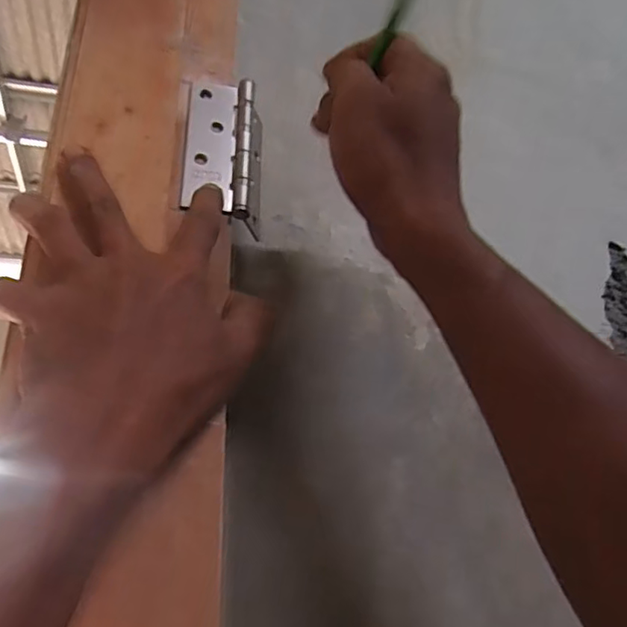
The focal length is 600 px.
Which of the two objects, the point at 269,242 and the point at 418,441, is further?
the point at 269,242

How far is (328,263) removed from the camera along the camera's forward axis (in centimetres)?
42.1

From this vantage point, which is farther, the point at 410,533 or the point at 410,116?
the point at 410,533

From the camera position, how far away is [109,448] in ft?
0.727

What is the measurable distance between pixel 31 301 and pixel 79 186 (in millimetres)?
75

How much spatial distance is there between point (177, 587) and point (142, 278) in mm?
140

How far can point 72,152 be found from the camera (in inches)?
12.88

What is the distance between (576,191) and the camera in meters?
0.518

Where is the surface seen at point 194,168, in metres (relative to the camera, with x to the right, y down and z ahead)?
(-0.072, -0.088, 0.362)

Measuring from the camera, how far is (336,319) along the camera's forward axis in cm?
39.7

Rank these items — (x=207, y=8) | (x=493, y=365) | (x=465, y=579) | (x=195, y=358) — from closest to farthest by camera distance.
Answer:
(x=493, y=365) < (x=195, y=358) < (x=465, y=579) < (x=207, y=8)

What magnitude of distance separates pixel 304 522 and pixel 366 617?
6.0cm

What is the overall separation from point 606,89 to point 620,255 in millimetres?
188

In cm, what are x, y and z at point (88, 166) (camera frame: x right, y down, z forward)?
(-12.3, -8.0, 32.5)

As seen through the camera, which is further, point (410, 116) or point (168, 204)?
point (168, 204)

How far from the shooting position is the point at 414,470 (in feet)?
1.198

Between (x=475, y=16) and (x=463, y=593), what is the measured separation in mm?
531

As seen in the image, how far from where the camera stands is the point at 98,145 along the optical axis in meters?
0.348

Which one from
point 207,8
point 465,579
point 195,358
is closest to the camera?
point 195,358

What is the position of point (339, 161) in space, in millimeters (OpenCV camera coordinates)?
(13, -75, 293)

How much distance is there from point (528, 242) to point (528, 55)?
0.707 feet

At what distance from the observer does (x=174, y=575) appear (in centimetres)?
26.5

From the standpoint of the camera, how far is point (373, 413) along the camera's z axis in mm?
377
